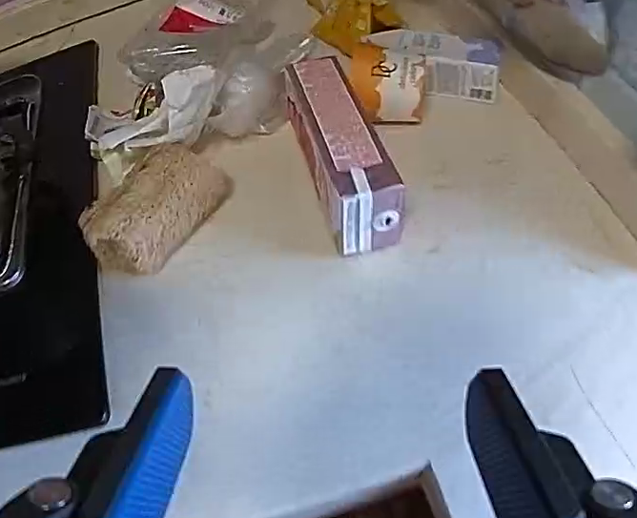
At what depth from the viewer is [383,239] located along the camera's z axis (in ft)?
1.135

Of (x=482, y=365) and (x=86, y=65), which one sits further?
(x=86, y=65)

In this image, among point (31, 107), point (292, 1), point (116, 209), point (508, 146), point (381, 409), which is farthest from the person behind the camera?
point (292, 1)

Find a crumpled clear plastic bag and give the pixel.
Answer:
[193,40]

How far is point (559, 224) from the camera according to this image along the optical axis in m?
0.349

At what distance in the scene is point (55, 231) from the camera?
15.15 inches

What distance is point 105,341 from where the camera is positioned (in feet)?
1.097

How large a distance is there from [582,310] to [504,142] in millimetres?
143

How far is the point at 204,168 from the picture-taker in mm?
361

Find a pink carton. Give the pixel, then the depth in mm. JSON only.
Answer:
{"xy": [342, 152], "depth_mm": 330}

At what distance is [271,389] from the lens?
30.7 cm

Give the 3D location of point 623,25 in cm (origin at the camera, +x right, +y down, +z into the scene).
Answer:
(17.9, -13.5, 28.8)

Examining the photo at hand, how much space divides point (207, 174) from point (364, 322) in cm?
13.5

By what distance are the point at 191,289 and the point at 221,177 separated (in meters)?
0.074

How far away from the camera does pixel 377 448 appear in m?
0.282

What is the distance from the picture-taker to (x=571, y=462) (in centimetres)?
8.8

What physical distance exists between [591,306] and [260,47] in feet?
1.169

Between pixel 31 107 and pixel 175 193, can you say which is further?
pixel 31 107

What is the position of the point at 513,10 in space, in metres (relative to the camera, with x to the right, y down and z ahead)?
(0.129, -0.162, 0.345)

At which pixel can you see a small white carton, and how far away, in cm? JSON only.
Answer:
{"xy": [440, 64], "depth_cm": 41.1}
